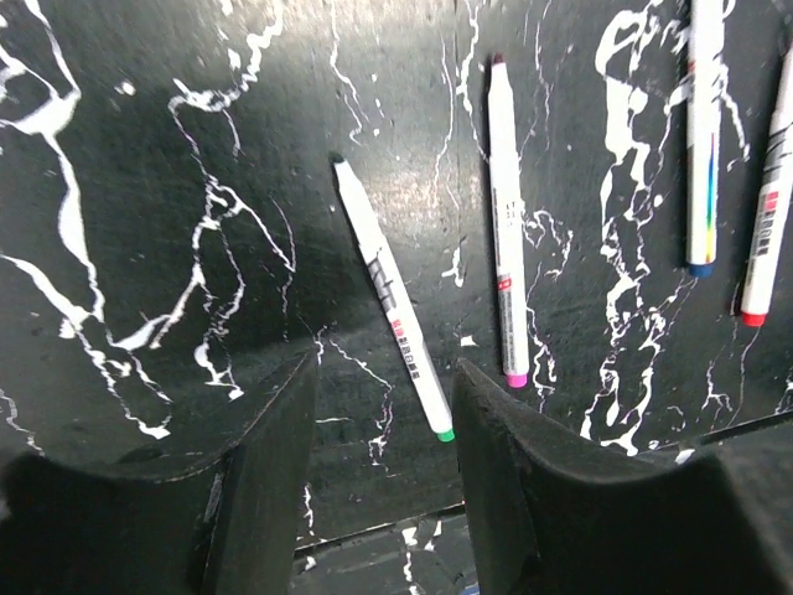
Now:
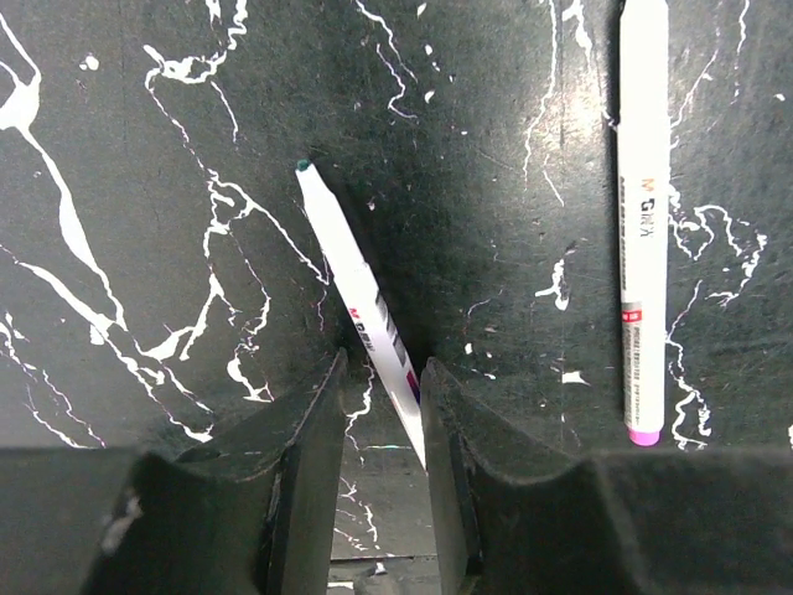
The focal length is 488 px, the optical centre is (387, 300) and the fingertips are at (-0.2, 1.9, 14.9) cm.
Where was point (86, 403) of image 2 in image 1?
[36, 406]
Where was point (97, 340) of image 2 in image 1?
[67, 333]
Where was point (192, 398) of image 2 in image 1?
[154, 389]
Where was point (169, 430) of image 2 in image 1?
[122, 428]
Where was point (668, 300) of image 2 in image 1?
[524, 275]
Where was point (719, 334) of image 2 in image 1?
[554, 300]
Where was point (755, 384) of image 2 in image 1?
[578, 337]
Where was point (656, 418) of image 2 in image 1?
[524, 365]
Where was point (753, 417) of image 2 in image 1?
[579, 363]
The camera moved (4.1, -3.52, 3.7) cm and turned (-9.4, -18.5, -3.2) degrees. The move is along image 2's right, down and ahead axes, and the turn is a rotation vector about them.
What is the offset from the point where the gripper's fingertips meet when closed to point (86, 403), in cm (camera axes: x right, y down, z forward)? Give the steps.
Same point in image 1: (36, 406)
Lens distortion: small
With the camera's turn undone = (36, 406) rotated by (9.4, 18.5, 3.2) degrees = (237, 302)
Shift in x = 237 − 86 = 151 px
Pixels from centre = 237 − 387 = -150 px
Depth = (focal length × move right − pixels from centre × move ahead) ÷ shift = (488 × 4.1 − (-150) × 3.7) ÷ 151 = (2000.8 − (-555)) ÷ 151 = 2555.8 ÷ 151 = 16.9 cm
Right of the camera ≈ -10.6 cm
Down from the camera ≈ 3.6 cm
Offset = (right, down, depth) − fingertips = (-10.6, 3.6, 16.9) − (-0.2, 1.9, 14.9) = (-10.4, 1.7, 2.0) cm
Between the fingers? no
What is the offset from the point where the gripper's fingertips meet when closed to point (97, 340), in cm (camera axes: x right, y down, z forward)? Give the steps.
Same point in image 1: (67, 333)
Lens distortion: small
With the camera's turn undone = (67, 333) rotated by (9.4, 18.5, 3.2) degrees = (259, 242)
Shift in x = 259 − 97 = 162 px
Pixels from centre = 259 − 387 = -128 px
Depth = (focal length × move right − pixels from centre × move ahead) ÷ shift = (488 × 4.1 − (-128) × 3.7) ÷ 162 = (2000.8 − (-473.6)) ÷ 162 = 2474.4 ÷ 162 = 15.3 cm
Right of the camera ≈ -9.3 cm
Down from the camera ≈ 1.2 cm
Offset = (right, down, depth) − fingertips = (-9.3, 1.2, 15.3) − (-0.2, 1.9, 14.9) = (-9.1, -0.7, 0.4) cm
Between the fingers? no
